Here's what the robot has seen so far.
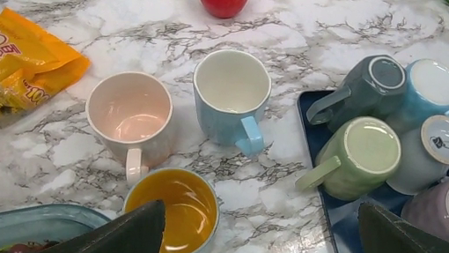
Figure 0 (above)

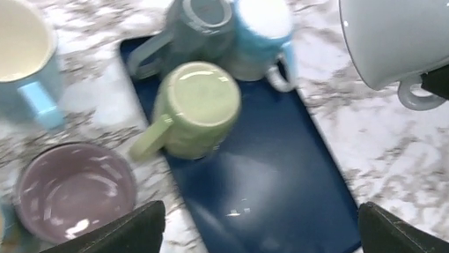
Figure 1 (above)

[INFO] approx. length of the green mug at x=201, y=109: 4.5 in
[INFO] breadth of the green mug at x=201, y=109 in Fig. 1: 3.1 in
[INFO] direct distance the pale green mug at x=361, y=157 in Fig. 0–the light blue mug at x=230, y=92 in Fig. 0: 6.5 in
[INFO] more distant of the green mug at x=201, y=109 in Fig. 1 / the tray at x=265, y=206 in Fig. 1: the tray
